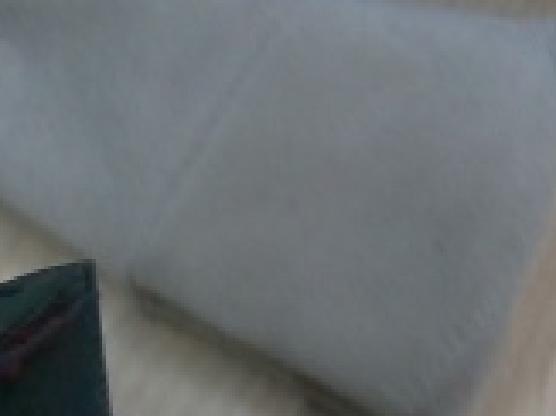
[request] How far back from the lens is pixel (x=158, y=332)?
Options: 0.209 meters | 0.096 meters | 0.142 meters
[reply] 0.142 meters
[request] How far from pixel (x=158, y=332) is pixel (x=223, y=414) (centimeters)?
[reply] 2.2 centimeters
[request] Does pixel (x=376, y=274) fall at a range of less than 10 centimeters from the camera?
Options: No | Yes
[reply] No
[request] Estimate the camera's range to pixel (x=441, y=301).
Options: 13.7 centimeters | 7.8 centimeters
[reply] 13.7 centimeters
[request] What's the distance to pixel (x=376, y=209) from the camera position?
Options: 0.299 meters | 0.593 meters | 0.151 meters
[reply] 0.151 meters
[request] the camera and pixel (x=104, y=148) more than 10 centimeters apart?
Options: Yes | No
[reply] Yes
